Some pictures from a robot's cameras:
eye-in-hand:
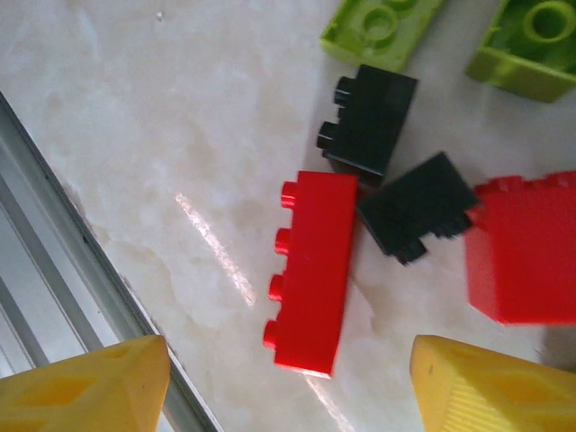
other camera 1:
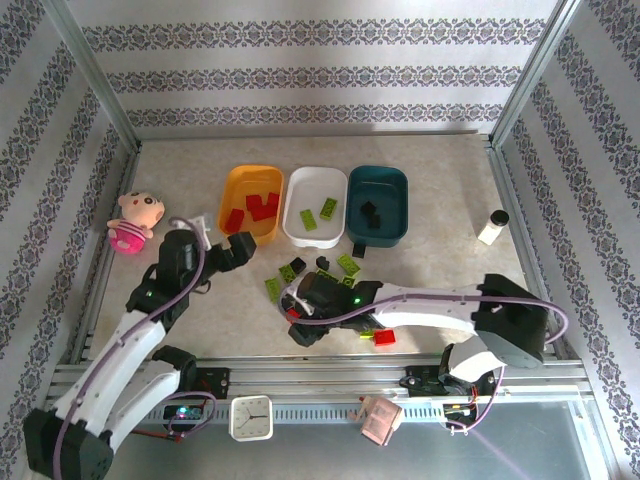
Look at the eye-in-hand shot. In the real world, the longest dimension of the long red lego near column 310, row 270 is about 6.3cm.
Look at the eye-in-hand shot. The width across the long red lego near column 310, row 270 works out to 2.0cm.
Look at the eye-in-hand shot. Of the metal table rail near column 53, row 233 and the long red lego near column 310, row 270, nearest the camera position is the long red lego.
